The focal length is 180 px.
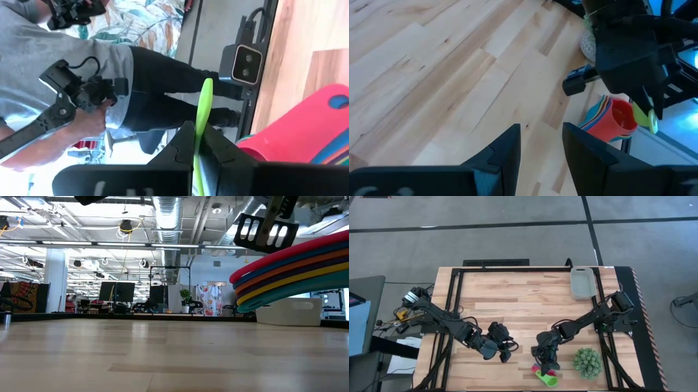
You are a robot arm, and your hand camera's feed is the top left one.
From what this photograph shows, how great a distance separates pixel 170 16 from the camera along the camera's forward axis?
85.02 inches

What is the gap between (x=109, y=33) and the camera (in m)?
2.04

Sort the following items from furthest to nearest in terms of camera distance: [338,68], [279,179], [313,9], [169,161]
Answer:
[313,9] > [338,68] > [169,161] > [279,179]

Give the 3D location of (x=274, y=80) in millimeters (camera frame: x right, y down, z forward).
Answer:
(122, -25, 221)

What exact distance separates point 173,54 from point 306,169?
242.3cm

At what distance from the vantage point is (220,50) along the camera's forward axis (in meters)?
1.55

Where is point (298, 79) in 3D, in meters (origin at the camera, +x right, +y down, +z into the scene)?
(0.136, -0.023, 0.196)

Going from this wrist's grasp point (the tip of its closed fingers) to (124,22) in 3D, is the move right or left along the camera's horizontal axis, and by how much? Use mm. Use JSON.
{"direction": "left", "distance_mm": 625}

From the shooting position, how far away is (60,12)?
2.055 ft

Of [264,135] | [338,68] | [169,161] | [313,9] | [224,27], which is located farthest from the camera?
[224,27]

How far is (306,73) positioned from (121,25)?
2.19 metres

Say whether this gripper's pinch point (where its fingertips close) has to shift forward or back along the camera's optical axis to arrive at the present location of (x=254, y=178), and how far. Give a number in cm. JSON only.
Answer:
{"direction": "back", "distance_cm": 6.8}

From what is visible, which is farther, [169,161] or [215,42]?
[215,42]

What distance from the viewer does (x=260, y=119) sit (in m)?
0.23

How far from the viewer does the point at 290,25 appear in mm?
212

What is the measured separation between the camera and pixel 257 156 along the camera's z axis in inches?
5.68

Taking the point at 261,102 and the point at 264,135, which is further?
the point at 261,102

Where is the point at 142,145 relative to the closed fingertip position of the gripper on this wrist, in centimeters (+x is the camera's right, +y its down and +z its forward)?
(-26.5, 31.3, 119.5)

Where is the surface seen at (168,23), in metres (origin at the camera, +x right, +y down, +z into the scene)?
(-0.103, -0.960, 2.201)

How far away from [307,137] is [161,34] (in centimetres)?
231.2

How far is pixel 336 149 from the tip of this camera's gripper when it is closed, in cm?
9.3

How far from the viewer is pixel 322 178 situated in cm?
3.4

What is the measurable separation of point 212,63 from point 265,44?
4.664ft

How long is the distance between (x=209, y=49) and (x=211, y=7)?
0.45m

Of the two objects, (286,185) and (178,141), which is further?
(178,141)

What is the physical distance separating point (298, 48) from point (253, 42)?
52 millimetres

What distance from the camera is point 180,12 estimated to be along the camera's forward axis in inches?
84.91
